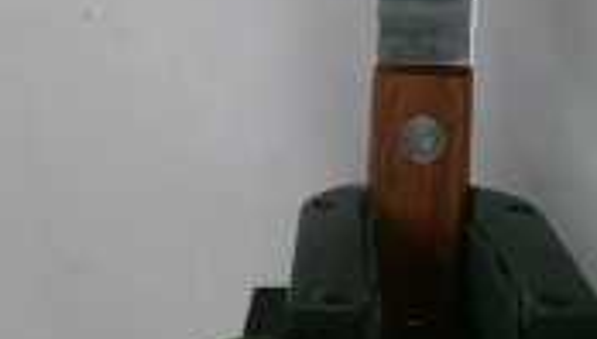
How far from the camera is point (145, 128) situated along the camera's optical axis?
141 millimetres

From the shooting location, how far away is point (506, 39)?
0.433 ft

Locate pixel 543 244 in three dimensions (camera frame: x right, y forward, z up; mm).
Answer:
(27, 81, -8)

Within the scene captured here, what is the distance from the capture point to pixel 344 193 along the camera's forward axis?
3.75 inches

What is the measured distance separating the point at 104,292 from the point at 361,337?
0.079 m

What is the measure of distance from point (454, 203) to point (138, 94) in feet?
0.249

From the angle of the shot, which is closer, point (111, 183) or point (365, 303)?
point (365, 303)

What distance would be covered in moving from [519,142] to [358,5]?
0.038 m

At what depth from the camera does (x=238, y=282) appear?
0.439 ft

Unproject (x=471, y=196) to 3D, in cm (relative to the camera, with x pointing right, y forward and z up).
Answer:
(2.2, 9.3, -0.3)

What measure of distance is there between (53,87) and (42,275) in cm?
3.6

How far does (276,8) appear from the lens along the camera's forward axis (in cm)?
14.0

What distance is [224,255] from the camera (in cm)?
13.5

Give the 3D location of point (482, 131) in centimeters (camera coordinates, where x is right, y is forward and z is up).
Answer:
(3.3, 13.1, 0.7)

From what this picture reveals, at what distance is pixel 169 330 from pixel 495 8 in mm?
82

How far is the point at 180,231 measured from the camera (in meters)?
0.137

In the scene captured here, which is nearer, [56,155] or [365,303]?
[365,303]

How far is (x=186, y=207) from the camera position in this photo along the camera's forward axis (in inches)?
5.41

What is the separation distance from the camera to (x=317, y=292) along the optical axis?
0.074 metres
